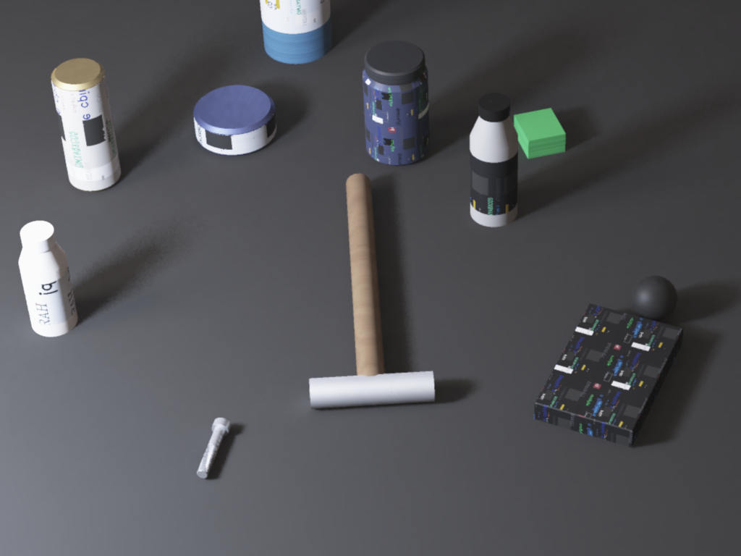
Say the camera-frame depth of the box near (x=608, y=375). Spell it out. six feet
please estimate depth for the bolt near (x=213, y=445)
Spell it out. five feet
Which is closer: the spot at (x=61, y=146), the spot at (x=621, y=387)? the spot at (x=621, y=387)
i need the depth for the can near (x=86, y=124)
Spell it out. six feet
